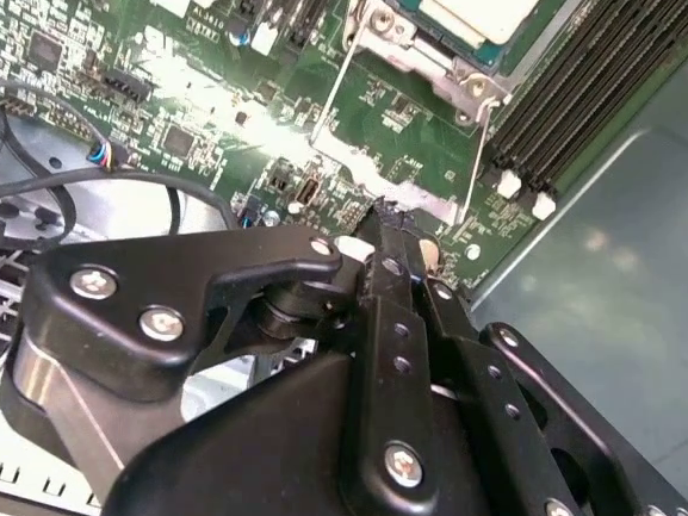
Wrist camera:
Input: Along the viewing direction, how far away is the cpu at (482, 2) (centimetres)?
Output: ~17.0 centimetres
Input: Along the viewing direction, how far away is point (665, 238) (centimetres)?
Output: ~16.2 centimetres
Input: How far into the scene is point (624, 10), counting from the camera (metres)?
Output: ~0.177 metres
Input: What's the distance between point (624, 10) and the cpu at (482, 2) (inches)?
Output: ~2.3 inches
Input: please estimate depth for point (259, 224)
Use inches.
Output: ~8.9 inches
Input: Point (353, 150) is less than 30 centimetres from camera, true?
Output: Yes
